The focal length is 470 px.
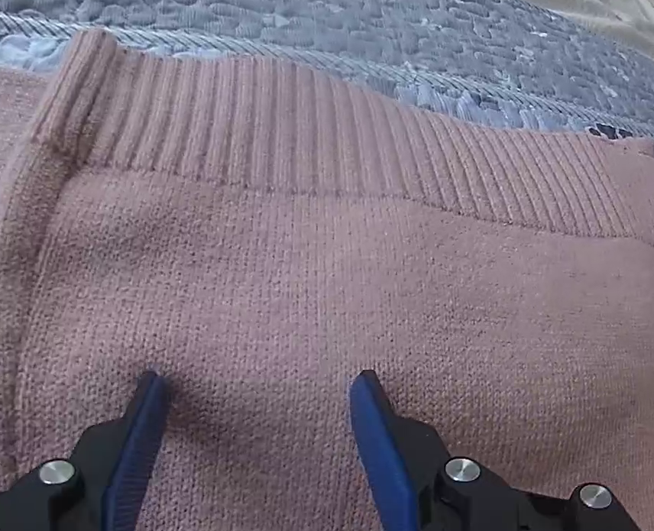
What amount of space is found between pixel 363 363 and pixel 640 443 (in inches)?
5.52

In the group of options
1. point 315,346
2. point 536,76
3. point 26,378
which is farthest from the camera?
point 536,76

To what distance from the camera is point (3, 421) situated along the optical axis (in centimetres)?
9.9

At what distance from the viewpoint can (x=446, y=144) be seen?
209 mm

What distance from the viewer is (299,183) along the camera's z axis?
17.2 centimetres

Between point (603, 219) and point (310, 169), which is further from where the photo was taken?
point (603, 219)

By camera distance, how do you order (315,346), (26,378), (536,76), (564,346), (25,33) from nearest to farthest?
(26,378)
(315,346)
(564,346)
(25,33)
(536,76)

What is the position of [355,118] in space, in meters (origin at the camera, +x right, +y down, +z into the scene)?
(0.014, -0.064, 0.198)

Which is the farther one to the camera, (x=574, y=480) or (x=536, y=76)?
(x=536, y=76)

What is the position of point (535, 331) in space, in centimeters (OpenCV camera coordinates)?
(8.1, 2.5, 16.8)

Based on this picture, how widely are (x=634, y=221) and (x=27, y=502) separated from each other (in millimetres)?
292

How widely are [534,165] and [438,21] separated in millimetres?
192

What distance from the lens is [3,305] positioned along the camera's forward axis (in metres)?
0.11

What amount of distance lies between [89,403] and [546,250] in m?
0.19

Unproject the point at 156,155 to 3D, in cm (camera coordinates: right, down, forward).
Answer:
(-6.1, -4.0, 15.7)

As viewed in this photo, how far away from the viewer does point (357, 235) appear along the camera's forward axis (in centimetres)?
16.7

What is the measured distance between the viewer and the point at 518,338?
163mm

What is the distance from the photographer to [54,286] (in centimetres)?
12.3

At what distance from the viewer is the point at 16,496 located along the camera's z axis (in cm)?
6.1

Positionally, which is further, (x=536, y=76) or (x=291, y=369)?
(x=536, y=76)

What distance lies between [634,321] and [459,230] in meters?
0.10

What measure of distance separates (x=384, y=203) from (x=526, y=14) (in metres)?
0.36

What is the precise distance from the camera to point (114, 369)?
11.7 cm
